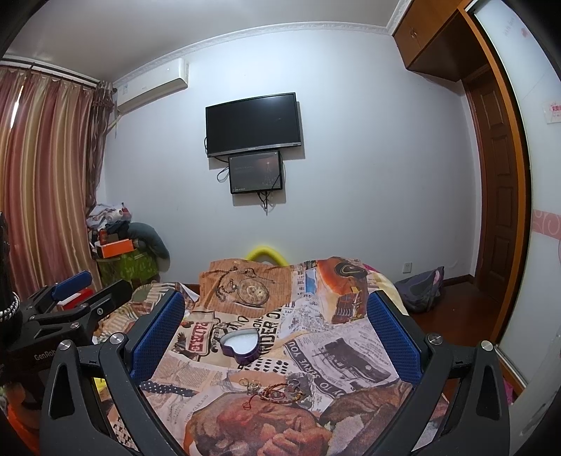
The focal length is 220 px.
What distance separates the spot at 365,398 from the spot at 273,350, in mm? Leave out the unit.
228
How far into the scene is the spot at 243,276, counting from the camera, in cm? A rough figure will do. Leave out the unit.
89
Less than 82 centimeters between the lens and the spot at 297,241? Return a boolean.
false
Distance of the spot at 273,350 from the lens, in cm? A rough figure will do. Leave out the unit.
42
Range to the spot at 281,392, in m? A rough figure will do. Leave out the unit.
0.29
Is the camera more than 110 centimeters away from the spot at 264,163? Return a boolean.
true
